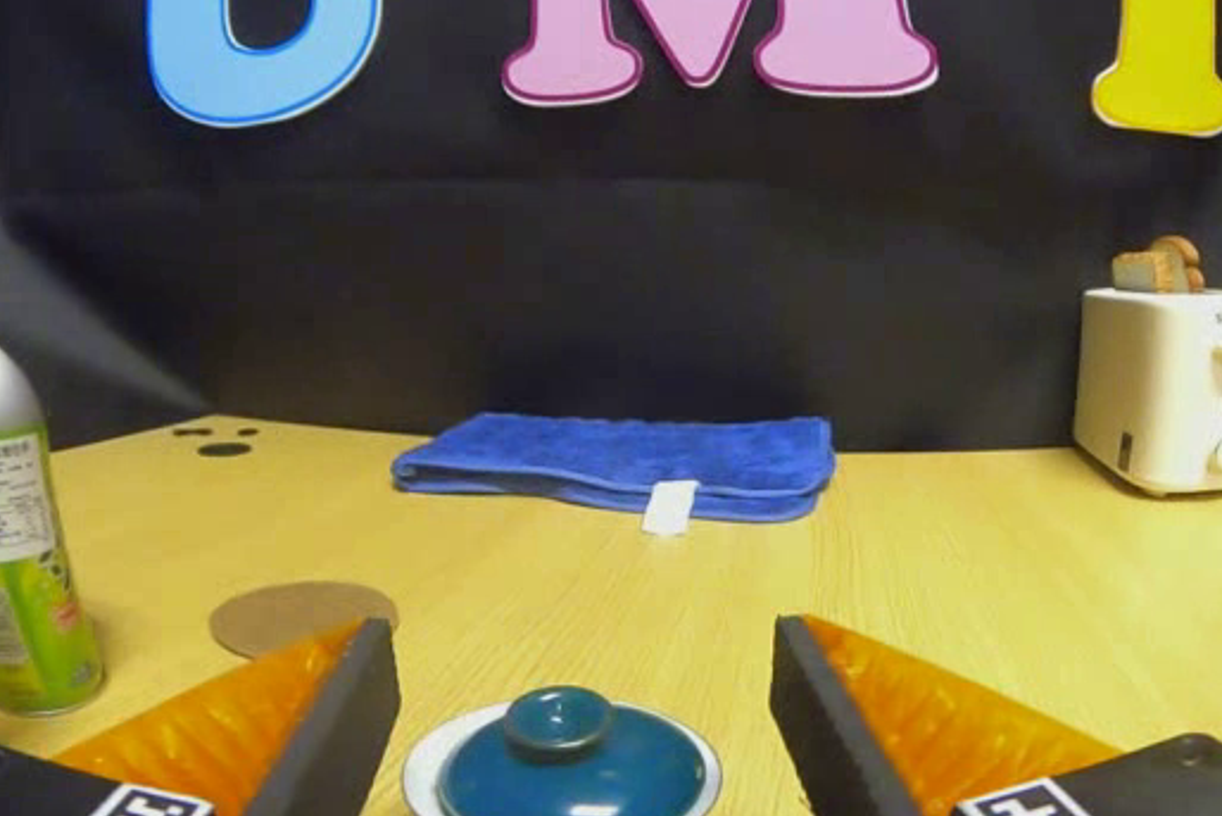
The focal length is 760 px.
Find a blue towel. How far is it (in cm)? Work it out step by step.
Pixel: (595, 465)
Edge pixels: (395, 463), (833, 469)
Apparent span = √((833 − 395)² + (469 − 463)²) = 438 px
Physical span ≈ 37.1 cm
Distance from the camera = focal length × physical span / apparent span = 760 × 37.1 / 438 = 64.4 cm
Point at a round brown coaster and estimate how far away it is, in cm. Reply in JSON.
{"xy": [267, 619], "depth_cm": 34.6}
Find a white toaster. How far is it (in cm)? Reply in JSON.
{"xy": [1178, 350], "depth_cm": 44.7}
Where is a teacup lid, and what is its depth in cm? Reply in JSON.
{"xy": [574, 774], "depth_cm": 14.6}
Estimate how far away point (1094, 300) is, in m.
0.616
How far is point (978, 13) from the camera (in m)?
0.569
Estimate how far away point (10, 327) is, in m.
0.734
